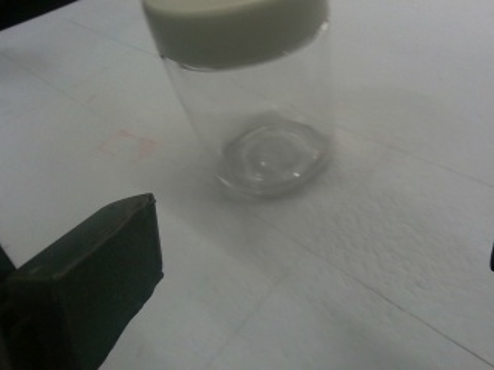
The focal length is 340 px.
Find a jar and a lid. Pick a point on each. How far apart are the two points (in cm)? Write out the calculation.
Jar: at (243, 48), depth ≈ 13.2 cm
Lid: at (213, 34), depth ≈ 12.8 cm
Gap in the image plane ≈ 1.1 cm
Depth gap = 13.2 - 12.8 = 0.4 cm
Total distance = √(gap in the image plane² + depth gap²) = √(1.1² + 0.4²) = 1.2 cm
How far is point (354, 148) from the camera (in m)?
0.23
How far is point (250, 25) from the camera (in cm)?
12.6
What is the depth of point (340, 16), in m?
0.36
